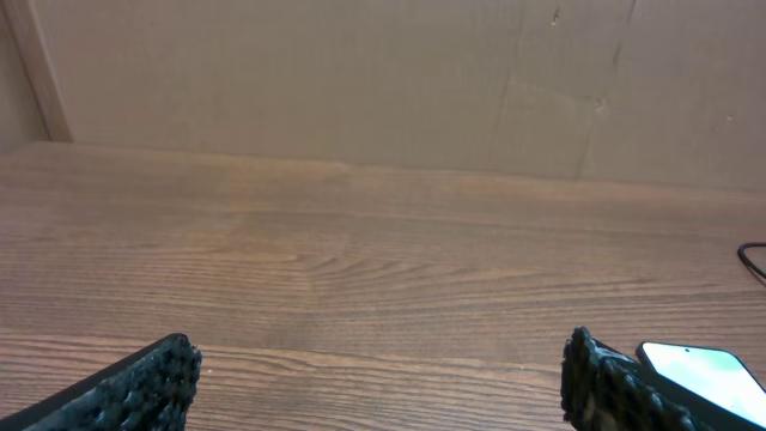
Aim at the phone at pixel (703,369) image vertical direction: Down.
remaining stroke from the gripper tips to the phone at pixel (703,369): 144 mm.
sideways move to the phone at pixel (703,369): Right 246 mm.
